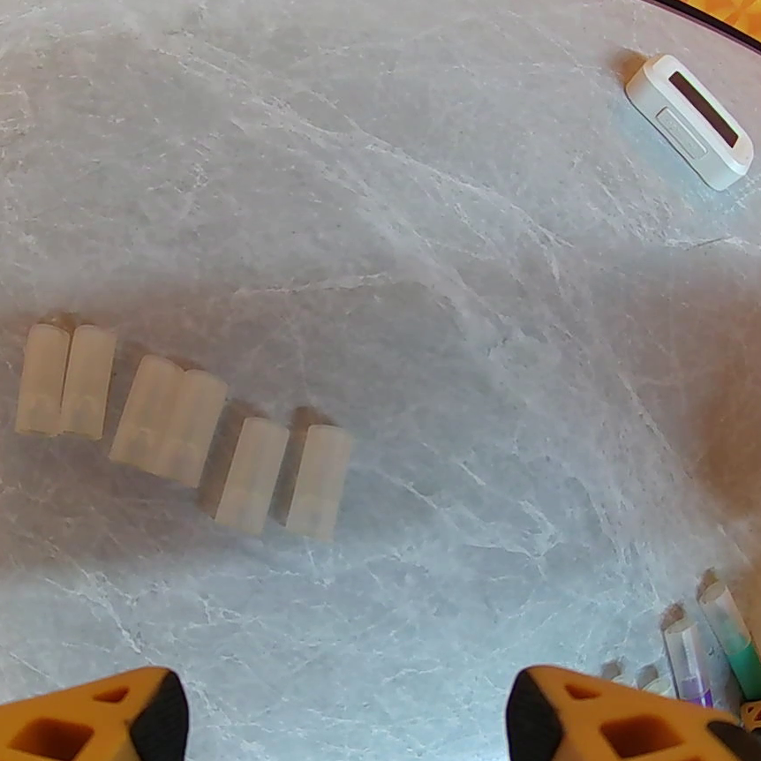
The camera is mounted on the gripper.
In the left-right direction, the white digital timer is displaced from the claw by 210 mm right.
Looking down the gripper's axis, the fingertips are behind the white digital timer by 247 mm.
In the camera picture, the vertical way to aim at the white digital timer is up.
